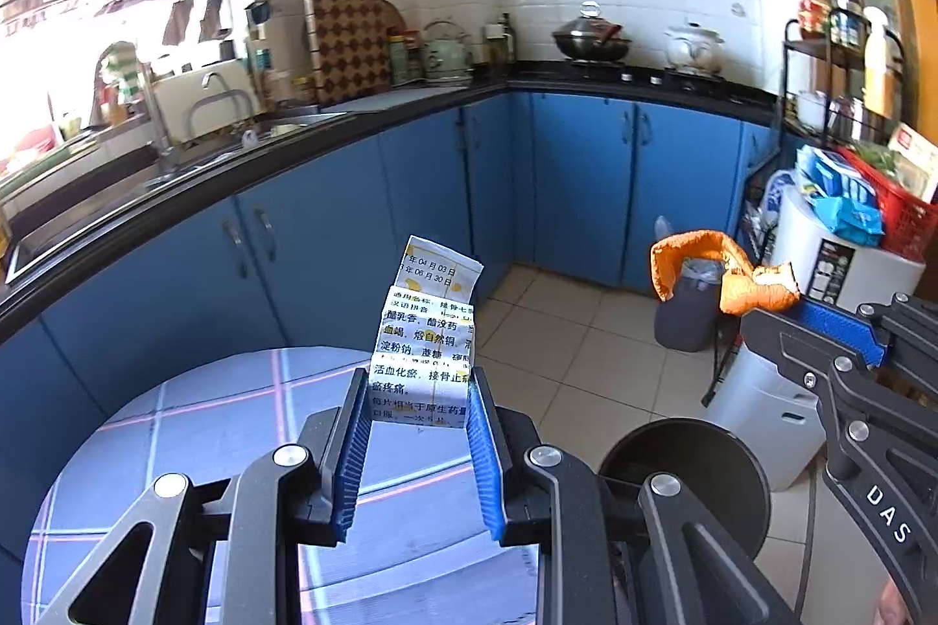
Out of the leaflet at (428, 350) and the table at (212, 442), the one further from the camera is the table.
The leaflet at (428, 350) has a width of 1.2 inches.
